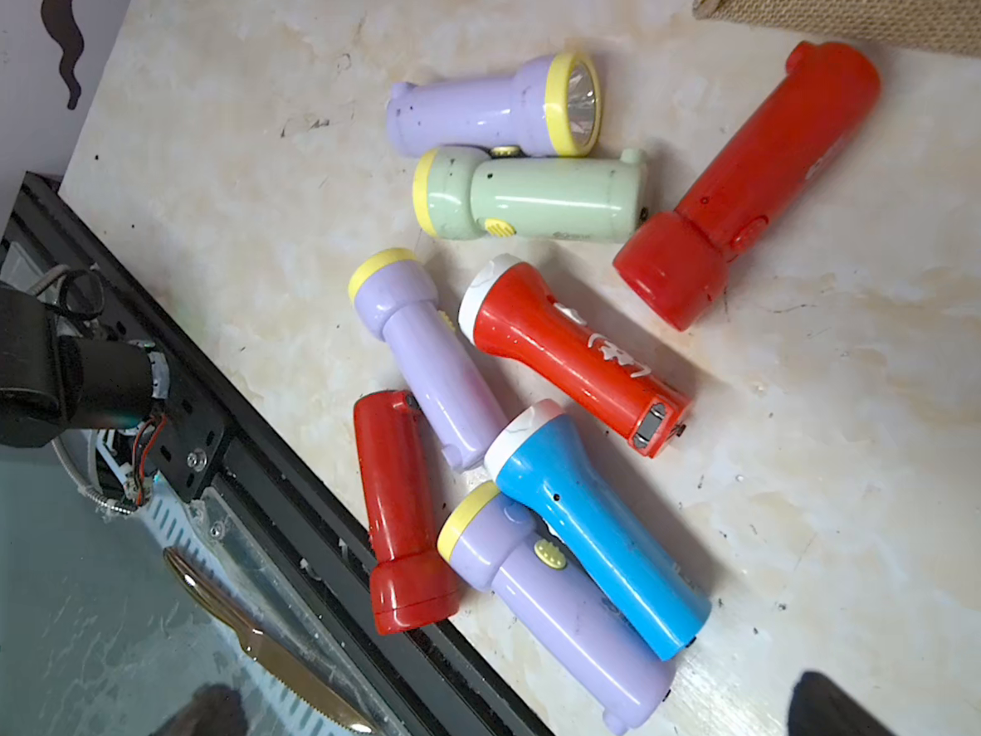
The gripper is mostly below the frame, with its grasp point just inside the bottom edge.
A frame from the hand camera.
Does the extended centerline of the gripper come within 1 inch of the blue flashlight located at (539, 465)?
No
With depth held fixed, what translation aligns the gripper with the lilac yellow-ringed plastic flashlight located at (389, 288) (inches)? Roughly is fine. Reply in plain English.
3 inches left and 0 inches up, then it's aligned.
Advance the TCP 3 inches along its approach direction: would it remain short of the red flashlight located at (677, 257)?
Yes
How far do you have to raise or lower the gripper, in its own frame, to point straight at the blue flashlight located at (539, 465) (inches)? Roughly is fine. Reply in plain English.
The TCP, moving up or down in the end effector's frame to center on the blue flashlight located at (539, 465), needs to go 2 inches down.
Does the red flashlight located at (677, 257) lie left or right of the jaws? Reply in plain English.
Should be right.
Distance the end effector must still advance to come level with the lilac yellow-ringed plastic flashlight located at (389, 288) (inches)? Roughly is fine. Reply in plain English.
The lilac yellow-ringed plastic flashlight located at (389, 288): 9 inches.
